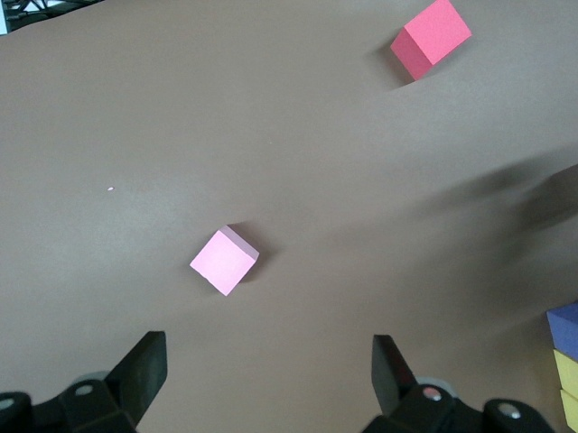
[request] The pink block located at (x=228, y=257) is the destination. Which way should the pink cube located at (x=434, y=33) be pushed: left or right?
[reply] left
[request] To get the pink cube located at (x=434, y=33) onto the pink block located at (x=228, y=257), is the required image direction down or up?
[reply] down
